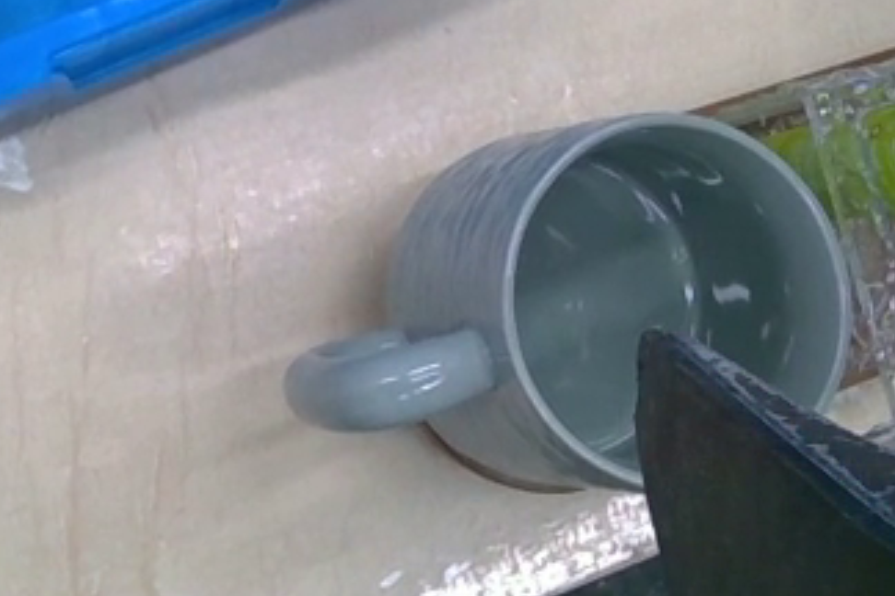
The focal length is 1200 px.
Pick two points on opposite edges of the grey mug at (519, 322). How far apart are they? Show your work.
Actual size ~ 13.7 cm
Opposite edges: (297, 362), (841, 265)
Size in the image = sqrt((841 - 297)**2 + (362 - 265)**2) = 553 px
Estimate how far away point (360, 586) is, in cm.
36.8
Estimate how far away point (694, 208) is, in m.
0.338
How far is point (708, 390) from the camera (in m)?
0.119
